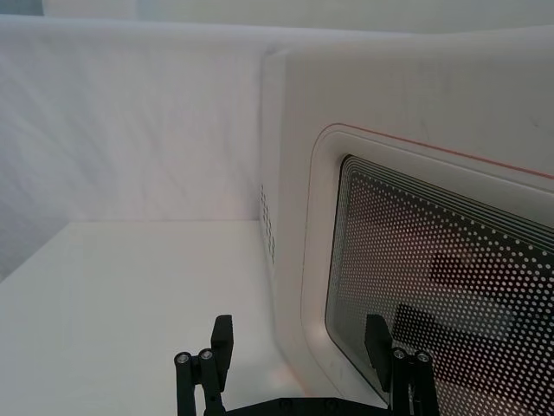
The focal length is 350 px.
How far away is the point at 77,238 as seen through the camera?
48.8cm

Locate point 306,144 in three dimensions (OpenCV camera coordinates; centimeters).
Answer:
(1.7, -4.0, 21.3)

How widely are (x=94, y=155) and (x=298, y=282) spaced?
40.8 cm

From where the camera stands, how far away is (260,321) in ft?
1.159

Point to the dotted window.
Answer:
(450, 269)

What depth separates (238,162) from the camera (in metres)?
0.534

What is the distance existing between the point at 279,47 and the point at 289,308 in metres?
0.365

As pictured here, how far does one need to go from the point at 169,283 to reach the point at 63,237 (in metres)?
0.208

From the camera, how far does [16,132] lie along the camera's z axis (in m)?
0.488

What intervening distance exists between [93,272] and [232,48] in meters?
0.342

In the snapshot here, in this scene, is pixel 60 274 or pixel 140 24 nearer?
pixel 60 274

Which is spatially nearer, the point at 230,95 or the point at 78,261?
the point at 78,261

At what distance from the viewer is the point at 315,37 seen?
0.482 meters

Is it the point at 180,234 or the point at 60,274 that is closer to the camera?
the point at 60,274

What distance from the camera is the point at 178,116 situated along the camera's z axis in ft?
1.633

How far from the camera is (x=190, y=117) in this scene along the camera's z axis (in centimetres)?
50.0

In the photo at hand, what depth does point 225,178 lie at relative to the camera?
0.544 m

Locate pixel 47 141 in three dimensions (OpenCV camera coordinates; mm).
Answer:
(-340, -97, 497)
